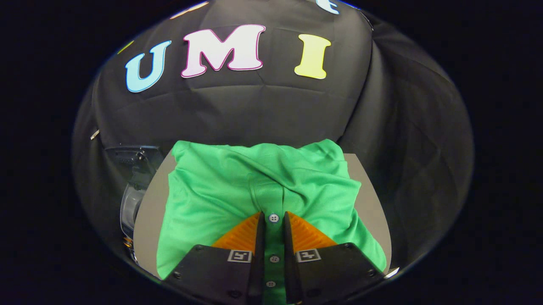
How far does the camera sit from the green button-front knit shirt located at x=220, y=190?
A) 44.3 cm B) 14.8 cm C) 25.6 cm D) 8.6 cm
B
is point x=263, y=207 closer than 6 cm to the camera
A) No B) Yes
A
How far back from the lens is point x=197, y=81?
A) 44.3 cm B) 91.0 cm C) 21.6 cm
A
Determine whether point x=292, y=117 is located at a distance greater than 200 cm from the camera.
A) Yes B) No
B
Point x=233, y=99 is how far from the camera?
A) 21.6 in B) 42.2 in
A
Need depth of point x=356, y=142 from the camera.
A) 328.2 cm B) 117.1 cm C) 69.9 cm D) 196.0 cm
C
